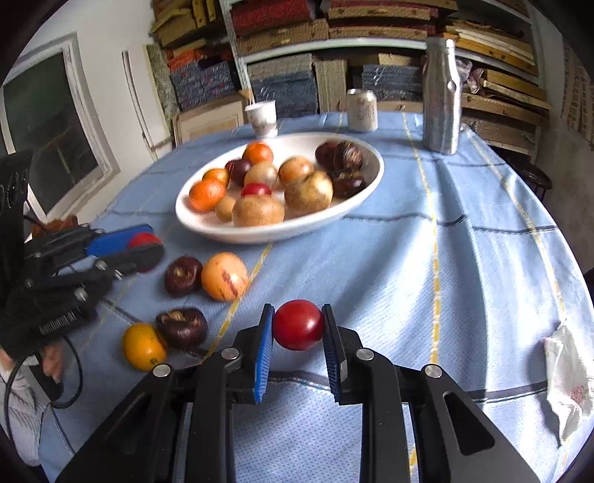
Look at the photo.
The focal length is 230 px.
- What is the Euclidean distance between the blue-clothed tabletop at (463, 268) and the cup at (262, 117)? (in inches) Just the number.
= 18.9
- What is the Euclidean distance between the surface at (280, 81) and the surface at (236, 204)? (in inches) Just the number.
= 50.9
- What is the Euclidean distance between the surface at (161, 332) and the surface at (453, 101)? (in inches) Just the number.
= 18.2
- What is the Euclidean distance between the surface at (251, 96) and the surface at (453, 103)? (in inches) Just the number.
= 48.3
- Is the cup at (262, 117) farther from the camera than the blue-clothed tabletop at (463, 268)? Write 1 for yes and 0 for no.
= 1
